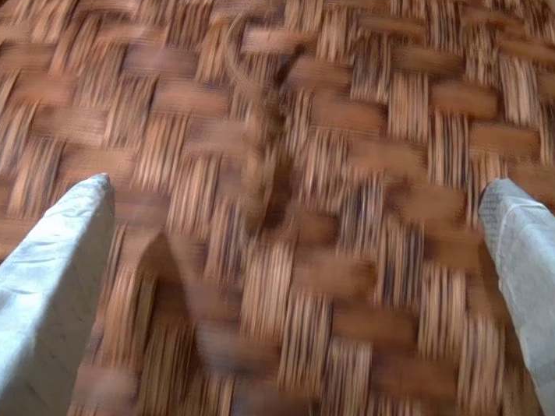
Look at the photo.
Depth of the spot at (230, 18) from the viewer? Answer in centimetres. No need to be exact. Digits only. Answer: 18
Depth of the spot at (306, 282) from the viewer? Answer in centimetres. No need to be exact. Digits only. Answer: 15
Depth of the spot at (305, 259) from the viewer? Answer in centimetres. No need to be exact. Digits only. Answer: 15
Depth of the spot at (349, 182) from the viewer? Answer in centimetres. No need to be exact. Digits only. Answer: 16
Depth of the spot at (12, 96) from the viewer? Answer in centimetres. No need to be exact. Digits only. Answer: 17
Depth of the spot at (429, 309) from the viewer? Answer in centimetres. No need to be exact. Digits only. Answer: 15
